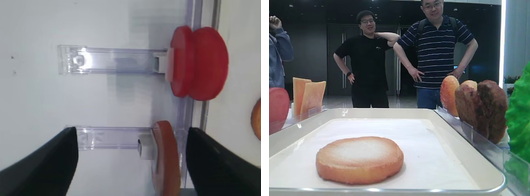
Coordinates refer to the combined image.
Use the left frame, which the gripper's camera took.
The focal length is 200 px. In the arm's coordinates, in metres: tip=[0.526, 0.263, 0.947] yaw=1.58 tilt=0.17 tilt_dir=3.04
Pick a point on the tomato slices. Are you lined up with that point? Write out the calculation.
Tomato slices: pixel (198, 63)
Going straight down, the gripper lands at: (128, 85)
Offset right in the picture ≈ 0.073 m
Offset up in the picture ≈ 0.035 m
Picture right, in the arm's axes = (cos(yaw), sin(yaw)) = (cos(1.58), sin(1.58)) = (-0.009, 1.000)
Picture up, in the arm's axes = (-sin(yaw), cos(yaw)) = (-1.000, -0.009)
Move = offset right × picture right + offset up × picture up = 0.073 × (-0.009, 1.000) + 0.035 × (-1.000, -0.009) = (-0.036, 0.073) m
New position = tip + move = (0.526, 0.263) + (-0.036, 0.073) = (0.490, 0.336) m
Length of the move = √((-0.036)² + 0.073²) = 0.081 m
Lined up (within 0.02 m)? 0.081 ≥ 0.02, so no
